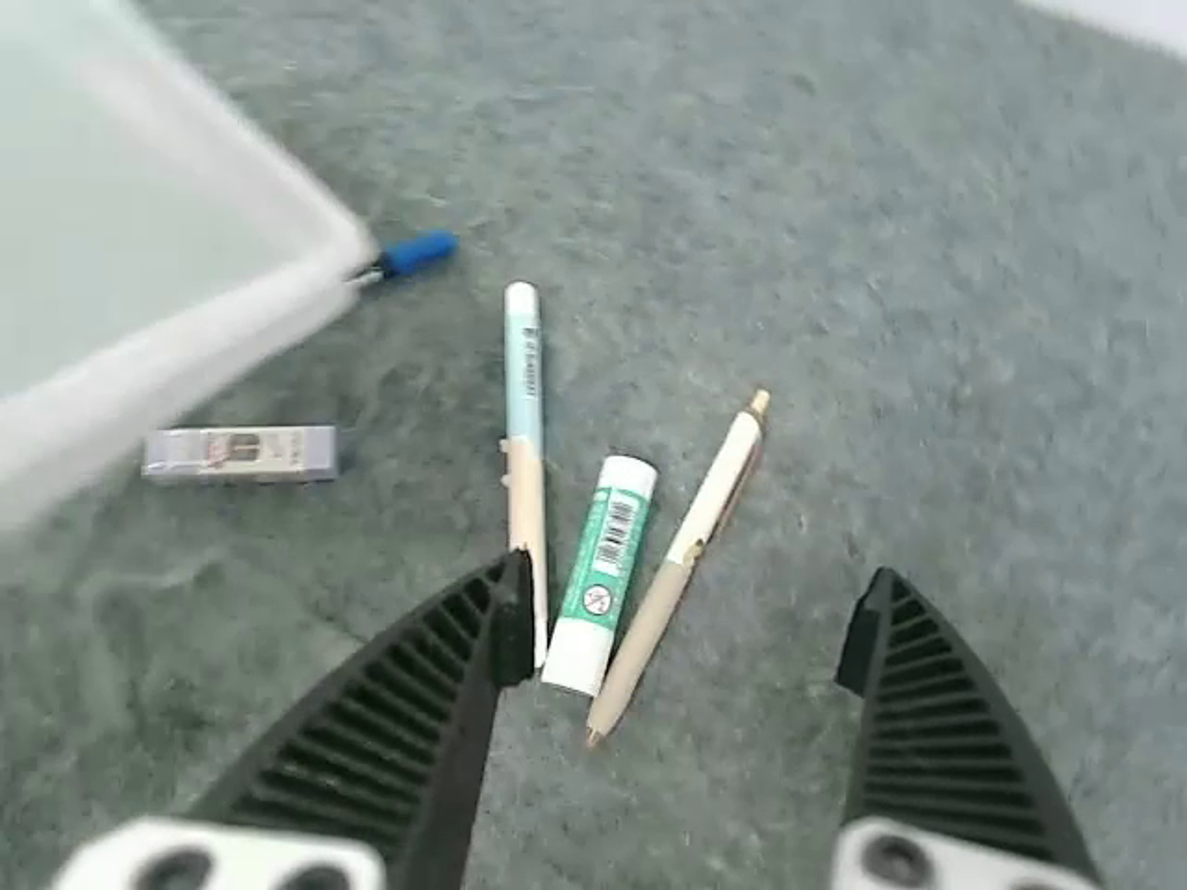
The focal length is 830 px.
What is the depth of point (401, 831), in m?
0.083
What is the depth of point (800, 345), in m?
0.336
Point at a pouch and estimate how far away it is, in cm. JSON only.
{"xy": [130, 279], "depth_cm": 31.4}
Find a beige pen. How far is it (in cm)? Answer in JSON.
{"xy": [703, 529], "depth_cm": 30.3}
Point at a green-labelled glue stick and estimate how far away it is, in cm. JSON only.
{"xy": [603, 573], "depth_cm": 29.3}
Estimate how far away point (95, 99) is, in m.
0.339
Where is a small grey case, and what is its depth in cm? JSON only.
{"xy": [243, 451], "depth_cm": 28.7}
